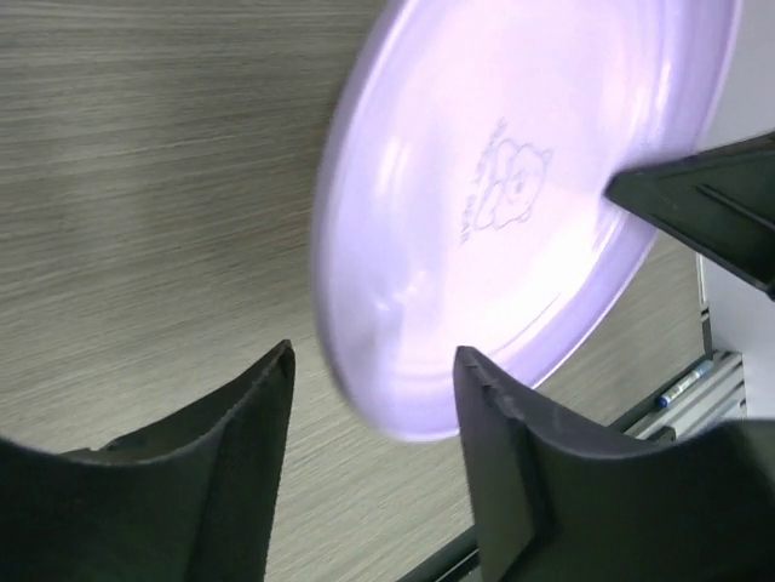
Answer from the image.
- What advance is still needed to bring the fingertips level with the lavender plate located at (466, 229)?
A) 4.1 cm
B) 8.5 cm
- A
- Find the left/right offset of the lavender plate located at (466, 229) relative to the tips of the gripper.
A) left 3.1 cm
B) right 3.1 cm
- B
